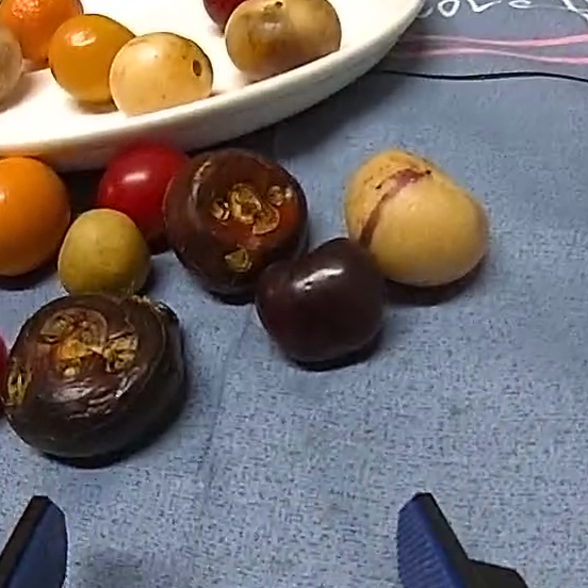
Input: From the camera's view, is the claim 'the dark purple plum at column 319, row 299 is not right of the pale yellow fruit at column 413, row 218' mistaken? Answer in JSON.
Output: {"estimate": "no"}
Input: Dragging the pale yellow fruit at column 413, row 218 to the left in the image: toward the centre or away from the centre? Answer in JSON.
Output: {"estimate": "toward the centre"}
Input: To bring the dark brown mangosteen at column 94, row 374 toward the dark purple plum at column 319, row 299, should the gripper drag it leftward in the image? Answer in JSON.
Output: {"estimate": "no"}
